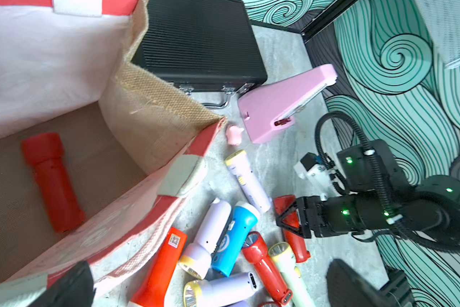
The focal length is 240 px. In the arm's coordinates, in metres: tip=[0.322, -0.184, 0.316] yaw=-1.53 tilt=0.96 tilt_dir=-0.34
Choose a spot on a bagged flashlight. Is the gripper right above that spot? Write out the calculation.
Bagged flashlight: at (51, 179)
Spot straight below the gripper: (146, 255)
Error right in the picture ≈ -0.086 m
Error up in the picture ≈ 0.078 m
Picture right, in the arm's axes = (cos(yaw), sin(yaw)) = (cos(-1.53), sin(-1.53)) = (0.041, -0.999)
Picture up, in the arm's axes = (-sin(yaw), cos(yaw)) = (0.999, 0.041)
Move = error right × picture right + error up × picture up = -0.086 × (0.041, -0.999) + 0.078 × (0.999, 0.041) = (0.074, 0.089) m
Target = tip + move = (0.322, -0.184) + (0.074, 0.089) = (0.396, -0.095) m
Distance to move = √(0.074² + 0.089²) = 0.116 m
Lined up (within 0.02 m)? 0.116 ≥ 0.02, so no
